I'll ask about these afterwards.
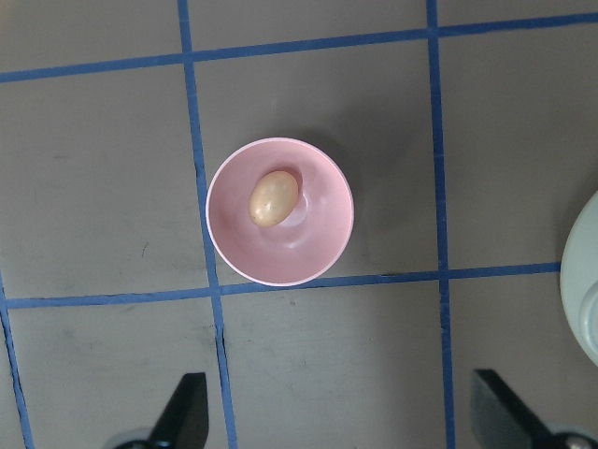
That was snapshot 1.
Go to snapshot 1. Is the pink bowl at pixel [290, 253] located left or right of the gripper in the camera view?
left
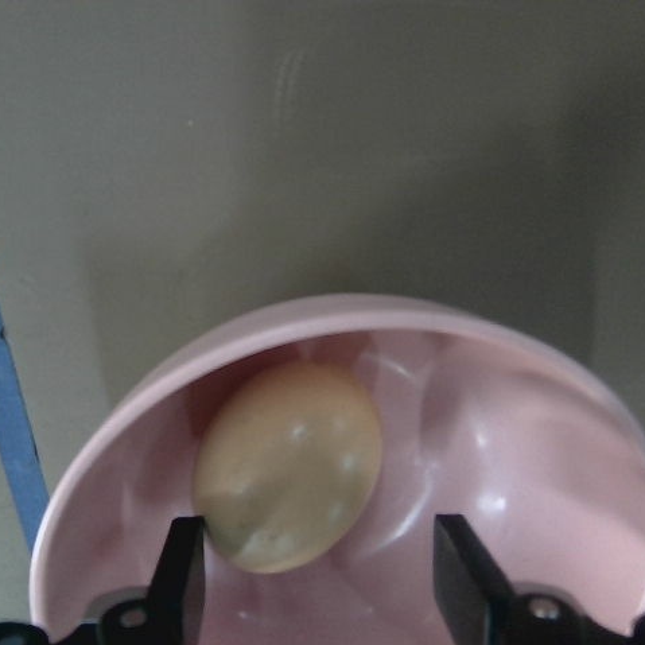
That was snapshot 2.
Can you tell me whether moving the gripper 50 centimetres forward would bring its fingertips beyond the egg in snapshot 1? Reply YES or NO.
YES
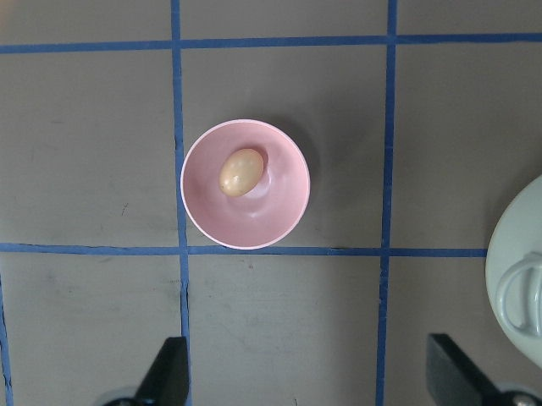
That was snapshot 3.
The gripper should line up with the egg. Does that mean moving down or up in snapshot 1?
up
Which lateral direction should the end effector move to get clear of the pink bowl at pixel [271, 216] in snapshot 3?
right
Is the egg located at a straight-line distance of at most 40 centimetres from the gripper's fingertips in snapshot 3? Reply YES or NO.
YES
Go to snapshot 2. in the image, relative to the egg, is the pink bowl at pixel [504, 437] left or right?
right
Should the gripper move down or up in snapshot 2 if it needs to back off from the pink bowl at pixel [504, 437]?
down
